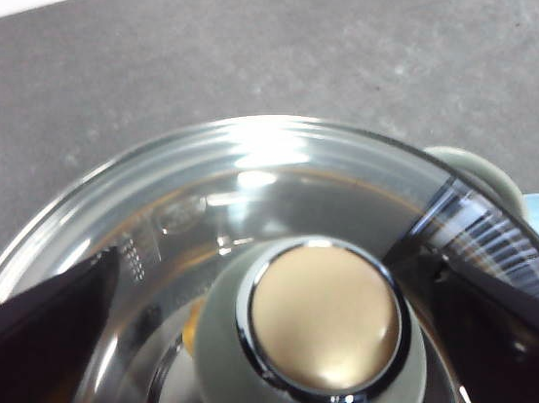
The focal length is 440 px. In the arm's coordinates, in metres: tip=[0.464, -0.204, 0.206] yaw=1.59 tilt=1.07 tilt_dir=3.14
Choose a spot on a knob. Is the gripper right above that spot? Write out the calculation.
Knob: at (326, 317)
Where the gripper would land: (269, 259)
Error right in the image ≈ 0.015 m
Error up in the image ≈ -0.019 m
Image right, in the arm's axes = (cos(yaw), sin(yaw)) = (cos(1.59), sin(1.59)) = (-0.019, 1.000)
Image up, in the arm's axes = (-sin(yaw), cos(yaw)) = (-1.000, -0.019)
Move = error right × image right + error up × image up = 0.015 × (-0.019, 1.000) + (-0.019) × (-1.000, -0.019) = (0.019, 0.015) m
New position = tip + move = (0.464, -0.204) + (0.019, 0.015) = (0.483, -0.189) m
Distance to move = √(0.019² + 0.015²) = 0.024 m
Lined up (within 0.02 m)? 0.024 ≥ 0.02, so no
